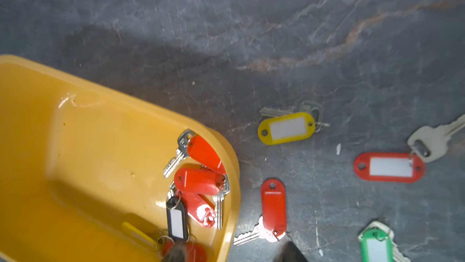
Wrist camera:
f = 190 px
- In a mirror-image copy of this picture, where would the red-tagged key at (399, 167) be relative to the yellow-tagged key at (293, 127): left or right? Answer in JSON.
- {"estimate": "left"}
- Which appears later when sweeping across the photo from right to left, the red-tagged key at (399, 167) or the black-tagged key at (178, 230)? Answer in JSON.
- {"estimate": "the black-tagged key"}
- Scanning the image from right to left, is the yellow-tagged key at (293, 127) passed before the black-tagged key at (178, 230)? Answer in JSON.
- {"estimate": "yes"}
- Calling sorted(objects, key=lambda o: o.y) on pixel coordinates with y pointing down, which is first, the yellow-tagged key at (293, 127) or the black-tagged key at (178, 230)? Answer in JSON.
- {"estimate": "the yellow-tagged key"}
